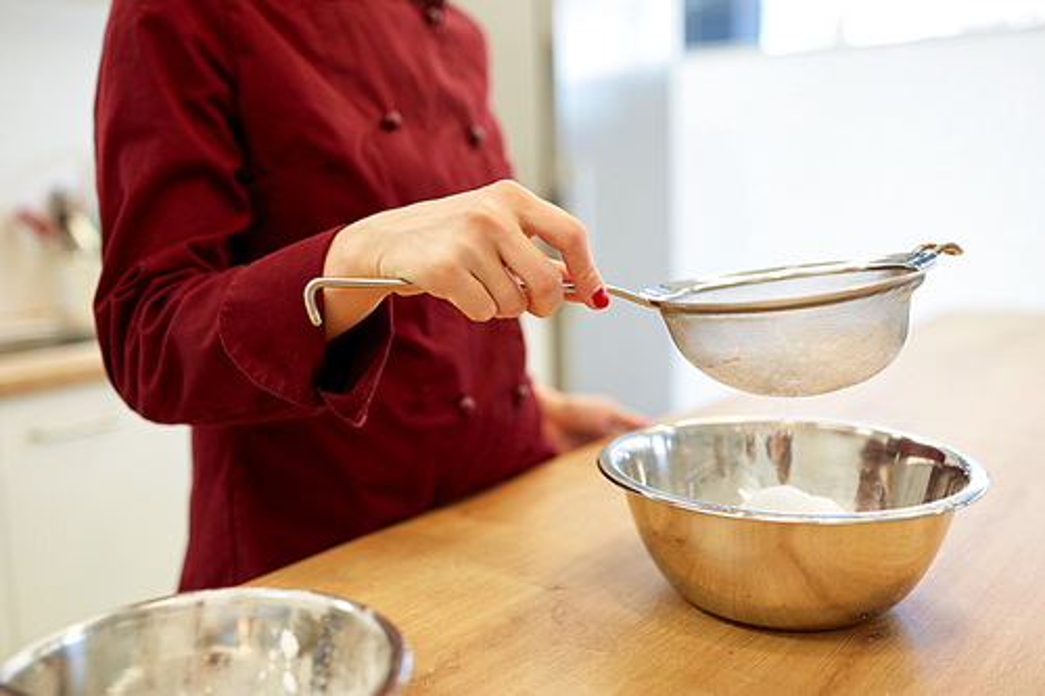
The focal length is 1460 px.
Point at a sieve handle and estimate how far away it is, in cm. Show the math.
Position in the image: (406, 287)
Edge pixels: (306, 291), (653, 304)
Span in the image = sqrt((653 - 306)^2 + (304 - 291)^2) = 347 px
True span ≈ 17.7 cm
Depth = focal length * true span / span in the image = 1460 * 17.7 / 347 = 74.5 cm
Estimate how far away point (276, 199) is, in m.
0.945
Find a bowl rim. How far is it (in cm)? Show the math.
Position in the image: (799, 517)
Edge pixels: (598, 462), (987, 488)
Span in the image = sqrt((987 - 598)^2 + (488 - 462)^2) = 390 px
True span ≈ 20.2 cm
Depth = focal length * true span / span in the image = 1460 * 20.2 / 390 = 75.6 cm
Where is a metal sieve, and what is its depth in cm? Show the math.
Position in the image: (770, 318)
Edge pixels: (306, 306), (908, 318)
Span in the image = sqrt((908 - 306)^2 + (318 - 306)^2) = 602 px
True span ≈ 34.6 cm
Depth = focal length * true span / span in the image = 1460 * 34.6 / 602 = 83.9 cm
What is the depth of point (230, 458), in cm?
96.8
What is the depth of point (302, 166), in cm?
94.3
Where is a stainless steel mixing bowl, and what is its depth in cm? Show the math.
Position in the image: (791, 544)
Edge pixels: (632, 506), (949, 523)
Span in the image = sqrt((949 - 632)^2 + (523 - 506)^2) = 317 px
True span ≈ 16.8 cm
Depth = focal length * true span / span in the image = 1460 * 16.8 / 317 = 77.4 cm
